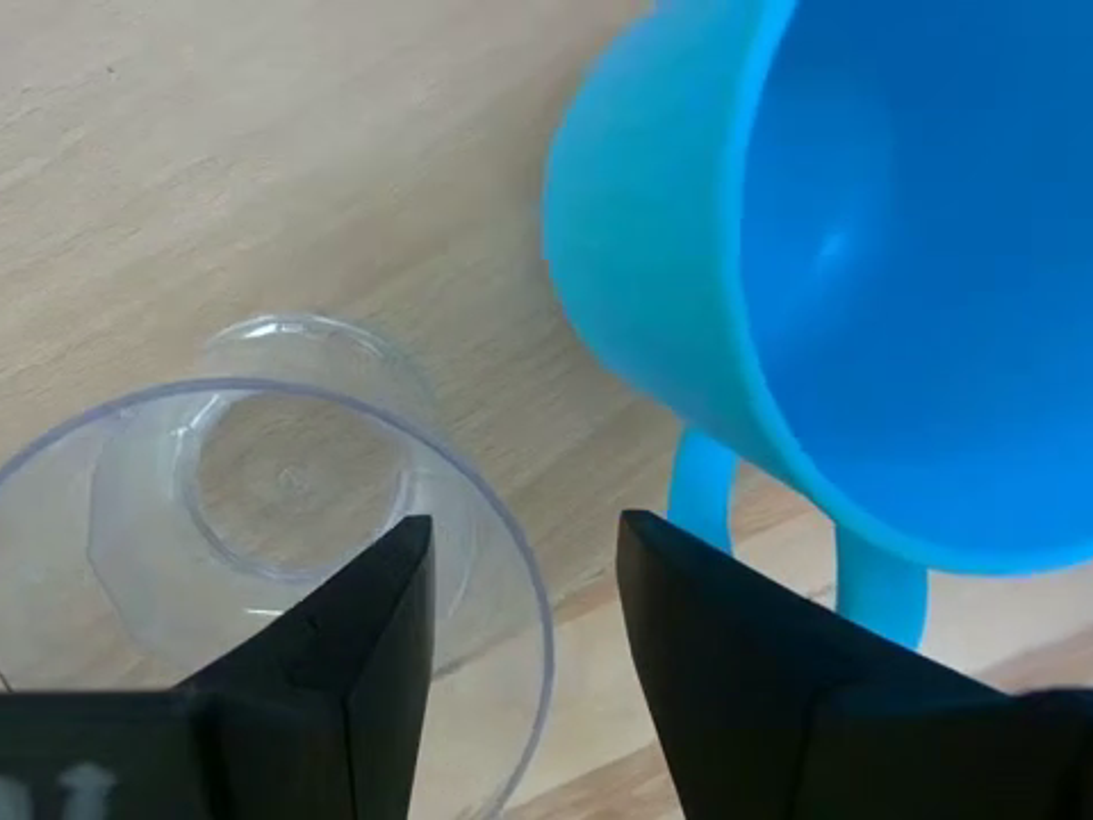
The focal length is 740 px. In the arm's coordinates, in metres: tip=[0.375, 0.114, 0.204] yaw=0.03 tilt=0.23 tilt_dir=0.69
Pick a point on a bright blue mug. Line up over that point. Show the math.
Bright blue mug: pixel (907, 274)
Spot straight below the gripper: (450, 443)
Gap right in the picture ≈ 0.088 m
Gap up in the picture ≈ 0.039 m
Picture right, in the arm's axes = (cos(yaw), sin(yaw)) = (cos(0.03), sin(0.03)) = (1.000, 0.030)
Picture up, in the arm's axes = (-sin(yaw), cos(yaw)) = (-0.030, 1.000)
Move = gap right * picture right + gap up * picture up = 0.088 * (1.000, 0.030) + 0.039 * (-0.030, 1.000) = (0.087, 0.042) m
New position = tip + move = (0.375, 0.114) + (0.087, 0.042) = (0.462, 0.156) m
Length of the move = sqrt(0.087^2 + 0.042^2) = 0.097 m
Lined up before moving (within 0.02 m)? 0.097 >= 0.02, so no
